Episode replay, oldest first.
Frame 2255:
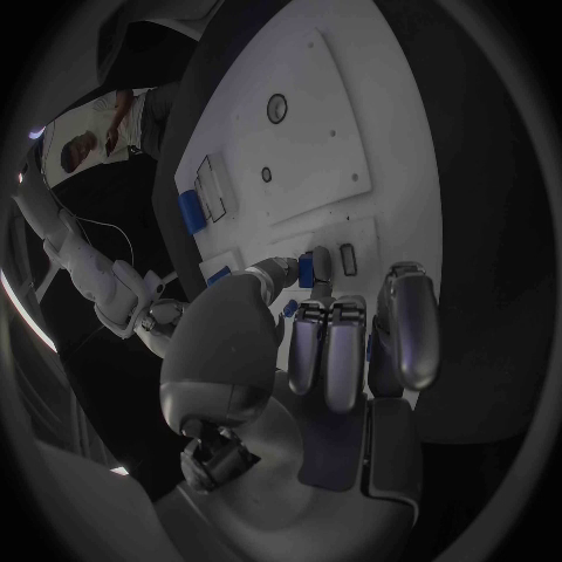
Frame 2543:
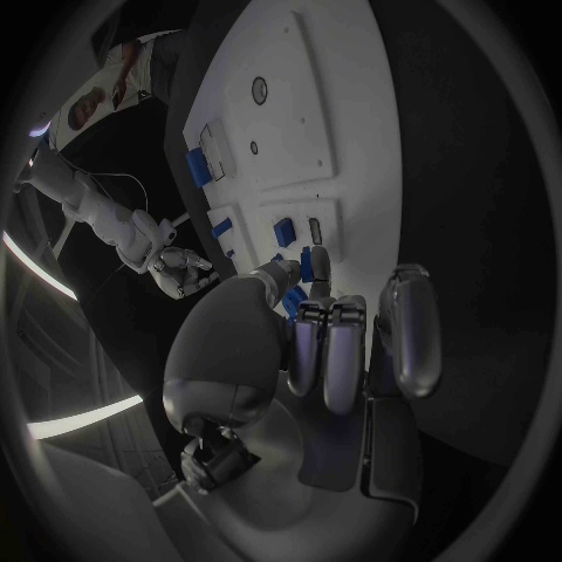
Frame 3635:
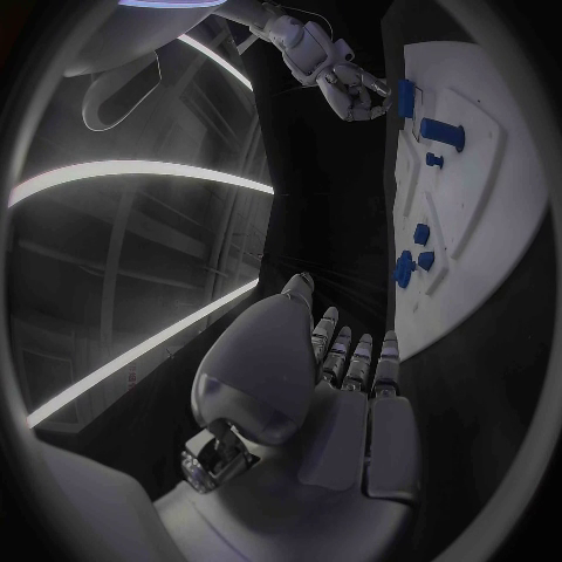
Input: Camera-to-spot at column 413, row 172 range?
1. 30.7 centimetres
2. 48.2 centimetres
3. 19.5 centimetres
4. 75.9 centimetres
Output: 3
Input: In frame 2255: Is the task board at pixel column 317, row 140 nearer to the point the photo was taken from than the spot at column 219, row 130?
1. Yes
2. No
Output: 1
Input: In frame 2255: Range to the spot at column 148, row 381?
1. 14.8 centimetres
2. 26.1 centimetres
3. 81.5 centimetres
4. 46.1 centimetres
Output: 3
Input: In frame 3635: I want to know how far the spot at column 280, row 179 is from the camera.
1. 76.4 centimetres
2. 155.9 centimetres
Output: 2
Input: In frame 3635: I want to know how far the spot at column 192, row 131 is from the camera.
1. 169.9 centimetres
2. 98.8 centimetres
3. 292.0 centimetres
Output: 1
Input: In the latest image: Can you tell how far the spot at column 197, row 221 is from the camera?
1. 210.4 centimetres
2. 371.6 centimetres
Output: 1
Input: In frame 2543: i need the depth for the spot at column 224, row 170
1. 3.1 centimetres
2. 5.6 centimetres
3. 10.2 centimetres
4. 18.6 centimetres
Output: 4
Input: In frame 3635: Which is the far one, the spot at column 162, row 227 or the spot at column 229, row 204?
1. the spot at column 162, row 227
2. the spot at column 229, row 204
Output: 2
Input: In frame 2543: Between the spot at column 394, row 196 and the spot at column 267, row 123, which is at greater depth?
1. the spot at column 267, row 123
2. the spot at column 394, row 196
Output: 1
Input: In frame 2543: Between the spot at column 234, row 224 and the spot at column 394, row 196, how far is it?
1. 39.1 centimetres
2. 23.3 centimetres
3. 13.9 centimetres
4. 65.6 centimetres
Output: 2
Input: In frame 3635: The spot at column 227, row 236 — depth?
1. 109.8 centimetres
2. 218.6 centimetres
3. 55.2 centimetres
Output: 2
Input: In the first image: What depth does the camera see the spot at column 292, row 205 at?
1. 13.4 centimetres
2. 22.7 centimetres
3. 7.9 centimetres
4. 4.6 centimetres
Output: 1
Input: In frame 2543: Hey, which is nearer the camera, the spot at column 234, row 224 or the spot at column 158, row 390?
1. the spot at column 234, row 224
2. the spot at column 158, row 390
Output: 1
